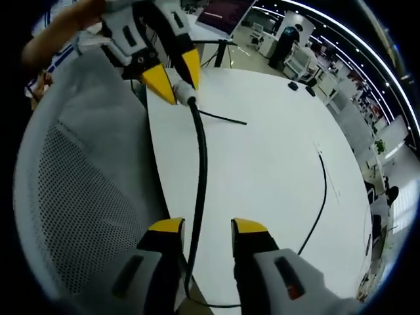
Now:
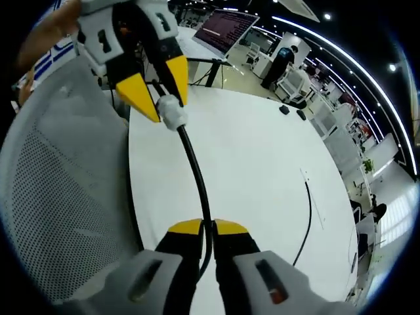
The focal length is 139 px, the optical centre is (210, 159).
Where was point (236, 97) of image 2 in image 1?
[246, 76]
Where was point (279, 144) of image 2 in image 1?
[291, 119]
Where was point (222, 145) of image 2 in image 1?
[237, 120]
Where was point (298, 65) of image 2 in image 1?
[304, 44]
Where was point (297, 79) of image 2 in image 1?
[304, 57]
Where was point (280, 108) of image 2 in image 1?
[289, 85]
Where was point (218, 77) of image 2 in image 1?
[226, 58]
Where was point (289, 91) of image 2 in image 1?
[297, 70]
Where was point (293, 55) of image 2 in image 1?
[297, 34]
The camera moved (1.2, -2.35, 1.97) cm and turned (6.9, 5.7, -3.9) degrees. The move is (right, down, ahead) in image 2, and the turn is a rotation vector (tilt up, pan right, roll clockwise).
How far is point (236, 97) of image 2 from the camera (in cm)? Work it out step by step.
In image 1: (246, 76)
Lens distortion: too large to triangulate
Depth ~ 57.7 cm
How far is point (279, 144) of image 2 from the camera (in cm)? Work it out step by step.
In image 1: (291, 119)
Lens distortion: too large to triangulate
Depth ~ 49.7 cm
